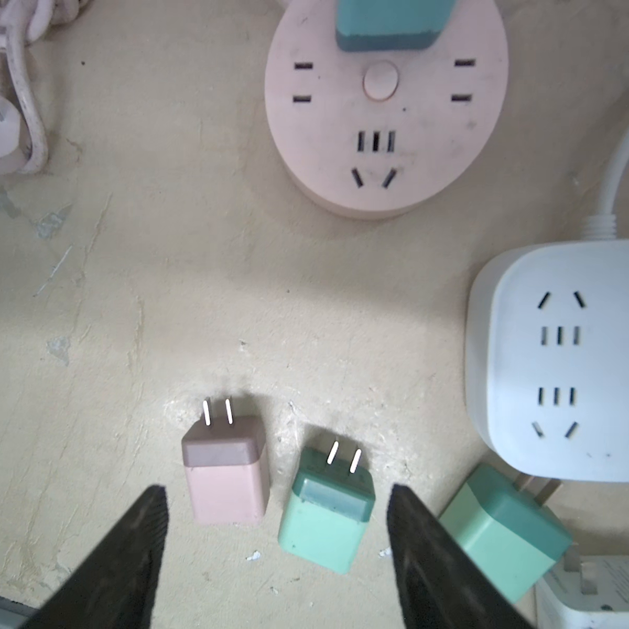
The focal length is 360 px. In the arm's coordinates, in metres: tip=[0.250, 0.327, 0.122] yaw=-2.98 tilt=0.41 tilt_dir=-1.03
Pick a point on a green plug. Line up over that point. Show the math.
Green plug: pixel (325, 511)
Going straight down, the gripper lands at: (305, 389)
Error right in the image ≈ 0.012 m
Error up in the image ≈ -0.051 m
Image right, in the arm's axes = (cos(yaw), sin(yaw)) = (cos(-2.98), sin(-2.98)) = (-0.987, -0.161)
Image up, in the arm's axes = (-sin(yaw), cos(yaw)) = (0.161, -0.987)
Move = error right * image right + error up * image up = 0.012 * (-0.987, -0.161) + (-0.051) * (0.161, -0.987) = (-0.020, 0.048) m
New position = tip + move = (0.250, 0.327) + (-0.020, 0.048) = (0.230, 0.375) m
Distance to move = sqrt((-0.020)^2 + 0.048^2) = 0.052 m
Lined up before moving (within 0.02 m)? 0.052 >= 0.02, so no
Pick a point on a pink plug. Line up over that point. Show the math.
Pink plug: pixel (224, 473)
Going straight down, the gripper lands at: (305, 389)
Error right in the image ≈ -0.040 m
Error up in the image ≈ -0.035 m
Image right, in the arm's axes = (cos(yaw), sin(yaw)) = (cos(-2.98), sin(-2.98)) = (-0.987, -0.161)
Image up, in the arm's axes = (-sin(yaw), cos(yaw)) = (0.161, -0.987)
Move = error right * image right + error up * image up = -0.040 * (-0.987, -0.161) + (-0.035) * (0.161, -0.987) = (0.034, 0.041) m
New position = tip + move = (0.250, 0.327) + (0.034, 0.041) = (0.284, 0.368) m
Distance to move = sqrt(0.034^2 + 0.041^2) = 0.053 m
Lined up before moving (within 0.02 m)? 0.053 >= 0.02, so no
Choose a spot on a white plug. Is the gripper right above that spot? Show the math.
White plug: pixel (615, 594)
Going straight down, the gripper lands at: (305, 389)
Error right in the image ≈ 0.146 m
Error up in the image ≈ -0.080 m
Image right, in the arm's axes = (cos(yaw), sin(yaw)) = (cos(-2.98), sin(-2.98)) = (-0.987, -0.161)
Image up, in the arm's axes = (-sin(yaw), cos(yaw)) = (0.161, -0.987)
Move = error right * image right + error up * image up = 0.146 * (-0.987, -0.161) + (-0.080) * (0.161, -0.987) = (-0.157, 0.055) m
New position = tip + move = (0.250, 0.327) + (-0.157, 0.055) = (0.093, 0.382) m
Distance to move = sqrt((-0.157)^2 + 0.055^2) = 0.166 m
Lined up (within 0.02 m)? 0.166 >= 0.02, so no
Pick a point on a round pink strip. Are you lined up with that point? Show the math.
Round pink strip: pixel (380, 180)
Going straight down, the gripper lands at: (305, 389)
Error right in the image ≈ 0.035 m
Error up in the image ≈ 0.099 m
Image right, in the arm's axes = (cos(yaw), sin(yaw)) = (cos(-2.98), sin(-2.98)) = (-0.987, -0.161)
Image up, in the arm's axes = (-sin(yaw), cos(yaw)) = (0.161, -0.987)
Move = error right * image right + error up * image up = 0.035 * (-0.987, -0.161) + 0.099 * (0.161, -0.987) = (-0.019, -0.103) m
New position = tip + move = (0.250, 0.327) + (-0.019, -0.103) = (0.231, 0.224) m
Distance to move = sqrt((-0.019)^2 + (-0.103)^2) = 0.105 m
Lined up (within 0.02 m)? 0.105 >= 0.02, so no
